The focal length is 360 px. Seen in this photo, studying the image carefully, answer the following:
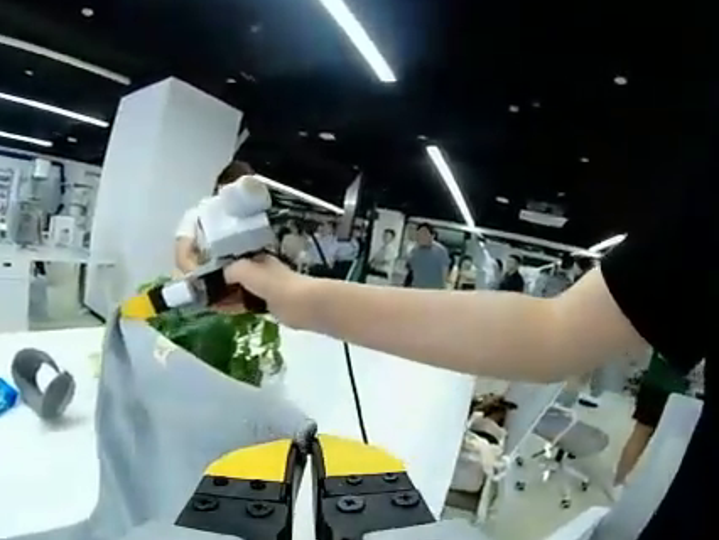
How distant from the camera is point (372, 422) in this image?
86.1cm

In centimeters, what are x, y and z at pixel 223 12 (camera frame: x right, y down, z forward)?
(-94.5, -194.1, 201.5)

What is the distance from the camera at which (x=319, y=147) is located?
4438 mm

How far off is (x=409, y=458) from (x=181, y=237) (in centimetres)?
131.6

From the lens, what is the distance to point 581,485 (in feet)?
5.573

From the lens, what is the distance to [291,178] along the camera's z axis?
190.10 inches

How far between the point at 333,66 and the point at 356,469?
10.453 ft

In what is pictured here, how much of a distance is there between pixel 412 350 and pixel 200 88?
12.429 feet

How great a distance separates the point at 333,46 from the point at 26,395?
9.491 feet

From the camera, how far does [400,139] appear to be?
12.727 ft

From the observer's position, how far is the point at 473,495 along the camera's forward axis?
3.058 feet

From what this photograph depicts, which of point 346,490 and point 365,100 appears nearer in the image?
point 346,490

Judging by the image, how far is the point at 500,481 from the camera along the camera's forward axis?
0.866 metres

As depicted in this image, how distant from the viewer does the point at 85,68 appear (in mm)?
2389

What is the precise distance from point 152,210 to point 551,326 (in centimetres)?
325.0

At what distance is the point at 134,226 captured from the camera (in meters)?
2.680

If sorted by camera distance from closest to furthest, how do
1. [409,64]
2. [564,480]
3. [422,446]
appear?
[422,446] < [564,480] < [409,64]

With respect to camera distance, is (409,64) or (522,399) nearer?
(522,399)

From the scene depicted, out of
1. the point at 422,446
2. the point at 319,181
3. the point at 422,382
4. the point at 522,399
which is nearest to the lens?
the point at 422,446

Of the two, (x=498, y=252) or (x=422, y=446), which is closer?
(x=422, y=446)

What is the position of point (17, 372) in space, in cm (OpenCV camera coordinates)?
(-67.7, 20.7, 44.5)

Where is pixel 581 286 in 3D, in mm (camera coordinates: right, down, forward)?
(204, 13, 280)

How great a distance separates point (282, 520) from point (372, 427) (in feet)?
2.755
